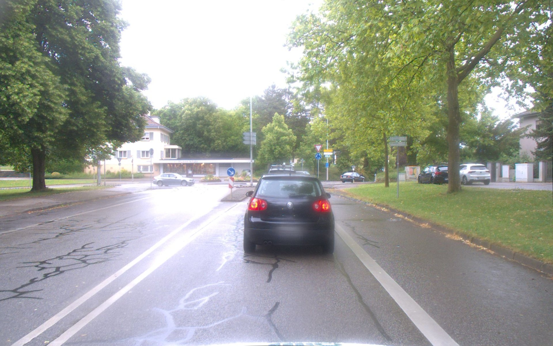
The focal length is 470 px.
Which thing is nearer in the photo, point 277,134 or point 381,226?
point 381,226

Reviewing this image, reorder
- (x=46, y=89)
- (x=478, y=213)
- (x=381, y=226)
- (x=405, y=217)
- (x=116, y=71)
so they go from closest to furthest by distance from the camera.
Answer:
1. (x=381, y=226)
2. (x=478, y=213)
3. (x=405, y=217)
4. (x=46, y=89)
5. (x=116, y=71)

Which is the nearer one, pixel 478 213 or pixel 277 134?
pixel 478 213

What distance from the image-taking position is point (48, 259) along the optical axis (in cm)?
840

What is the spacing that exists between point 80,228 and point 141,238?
3424mm

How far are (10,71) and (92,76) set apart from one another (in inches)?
401

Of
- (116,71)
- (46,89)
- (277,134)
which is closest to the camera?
(46,89)

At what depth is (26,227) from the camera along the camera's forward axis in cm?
1415

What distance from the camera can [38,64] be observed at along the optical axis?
2308 centimetres

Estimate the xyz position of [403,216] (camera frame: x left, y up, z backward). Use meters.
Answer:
(-4.50, -1.61, -17.15)

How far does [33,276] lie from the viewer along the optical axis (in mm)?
7055

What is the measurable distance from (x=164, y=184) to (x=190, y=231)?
1548 inches

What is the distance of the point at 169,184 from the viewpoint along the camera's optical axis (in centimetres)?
5000

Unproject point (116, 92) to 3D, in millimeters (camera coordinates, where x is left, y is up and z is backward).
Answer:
(10539, 4711, -29729)

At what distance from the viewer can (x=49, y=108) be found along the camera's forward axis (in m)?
23.8

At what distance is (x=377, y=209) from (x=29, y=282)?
50.5 feet

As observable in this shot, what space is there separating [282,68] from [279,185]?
11071mm

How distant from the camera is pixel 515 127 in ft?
154

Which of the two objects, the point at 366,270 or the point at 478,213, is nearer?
the point at 366,270

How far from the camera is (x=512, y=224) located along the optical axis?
11874mm

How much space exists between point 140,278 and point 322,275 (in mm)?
2667

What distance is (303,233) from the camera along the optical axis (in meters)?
8.12

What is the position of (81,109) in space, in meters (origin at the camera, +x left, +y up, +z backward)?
(12.14, 3.55, -28.35)
